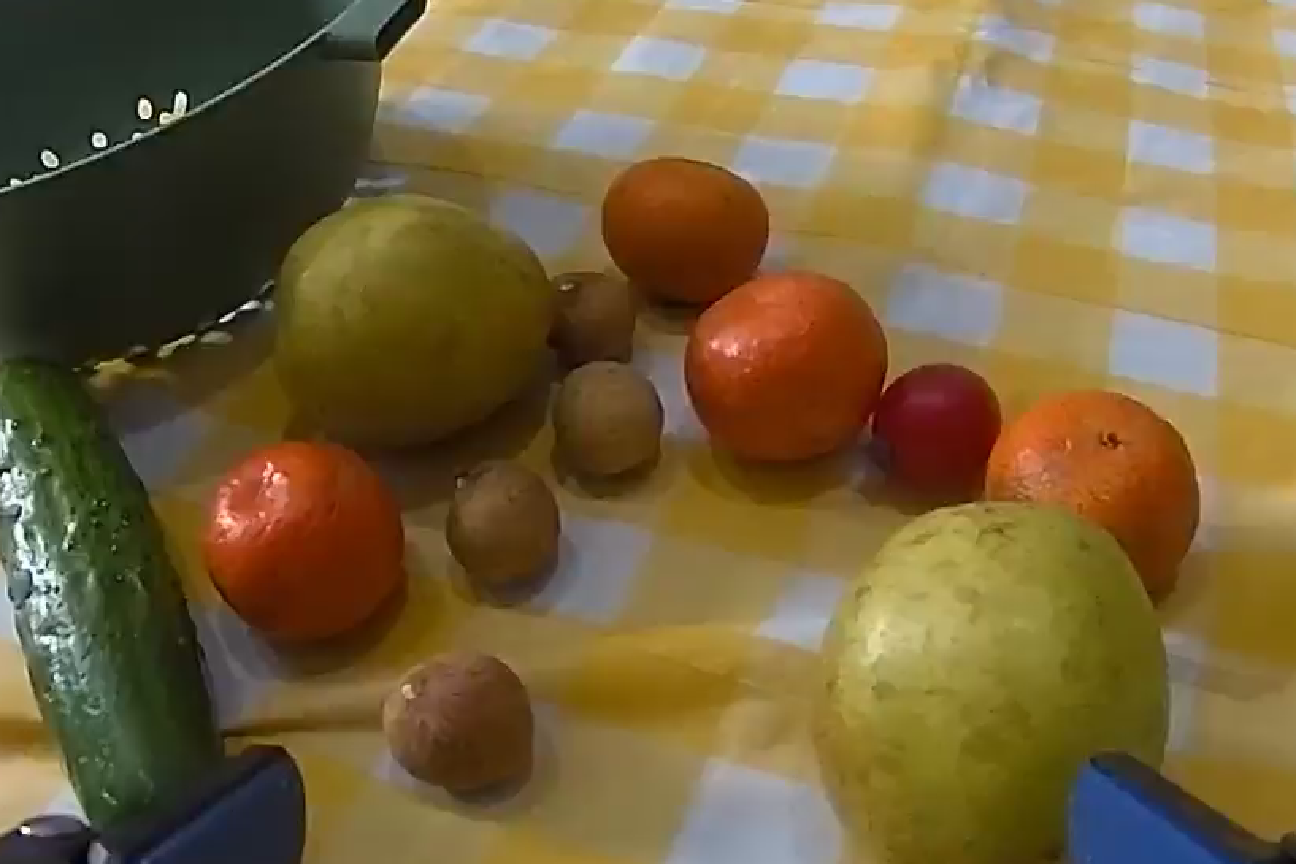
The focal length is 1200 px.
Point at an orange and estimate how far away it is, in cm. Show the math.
Location: (784, 365)
Endpoints: (684, 367), (885, 367)
Span in pixels = 885 - 684 = 201 px
Physical span ≈ 4.5 cm
Distance = focal length × physical span / span in pixels = 1200 × 4.5 / 201 = 26.9 cm
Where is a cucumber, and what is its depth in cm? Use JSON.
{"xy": [95, 595], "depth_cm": 21.7}
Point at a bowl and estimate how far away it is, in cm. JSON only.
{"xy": [122, 94], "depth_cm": 39.3}
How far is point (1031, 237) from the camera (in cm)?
33.9
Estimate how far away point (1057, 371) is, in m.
0.300
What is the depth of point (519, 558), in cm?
25.0
